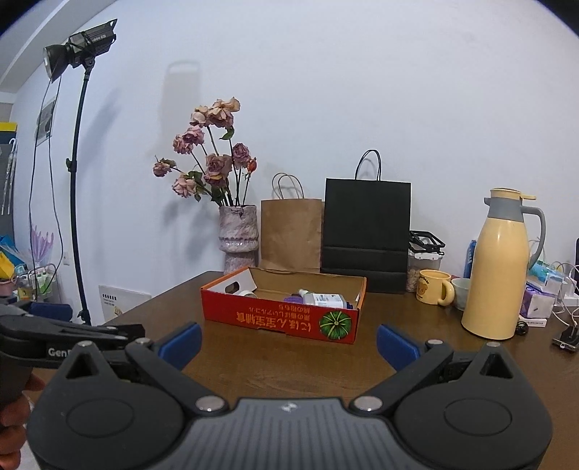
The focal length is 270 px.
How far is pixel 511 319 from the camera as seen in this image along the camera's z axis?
0.413 metres

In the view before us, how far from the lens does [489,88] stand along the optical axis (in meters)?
0.625

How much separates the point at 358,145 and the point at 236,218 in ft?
1.513

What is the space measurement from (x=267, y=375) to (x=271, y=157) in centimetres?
72.8

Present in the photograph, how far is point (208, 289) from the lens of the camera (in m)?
0.568

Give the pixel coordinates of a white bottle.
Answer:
(324,299)

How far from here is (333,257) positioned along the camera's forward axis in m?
0.784

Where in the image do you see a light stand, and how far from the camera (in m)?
[73,181], 0.705 m

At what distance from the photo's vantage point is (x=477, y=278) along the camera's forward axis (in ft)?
1.529

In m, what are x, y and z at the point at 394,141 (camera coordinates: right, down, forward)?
(0.340, -0.394, 0.772)

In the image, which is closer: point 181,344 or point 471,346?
point 181,344

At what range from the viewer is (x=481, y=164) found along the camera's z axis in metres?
0.710

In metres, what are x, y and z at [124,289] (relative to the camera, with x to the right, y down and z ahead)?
(-0.830, 0.139, 1.158)

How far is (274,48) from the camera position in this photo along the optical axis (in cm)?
77.8

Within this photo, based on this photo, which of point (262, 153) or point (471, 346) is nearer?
point (471, 346)

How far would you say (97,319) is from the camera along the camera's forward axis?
4.206 feet

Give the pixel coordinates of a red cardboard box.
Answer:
[282,320]

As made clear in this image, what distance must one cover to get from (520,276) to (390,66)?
784 millimetres

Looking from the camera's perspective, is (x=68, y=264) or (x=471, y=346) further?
(x=68, y=264)

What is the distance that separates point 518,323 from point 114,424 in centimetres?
69.4
